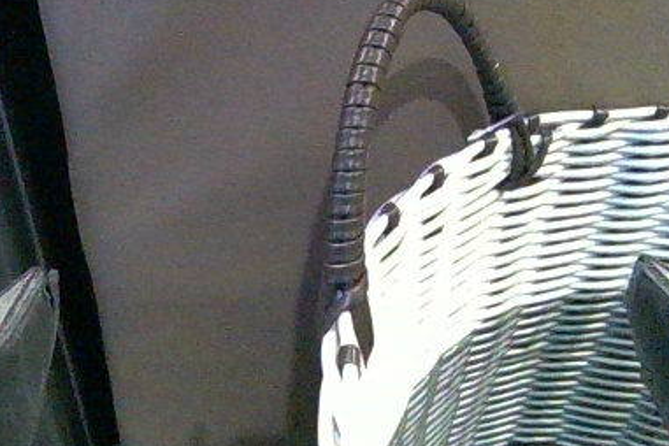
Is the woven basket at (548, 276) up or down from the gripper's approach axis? down
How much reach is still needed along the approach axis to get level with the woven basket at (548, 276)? 20.2cm
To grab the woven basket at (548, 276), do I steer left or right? right
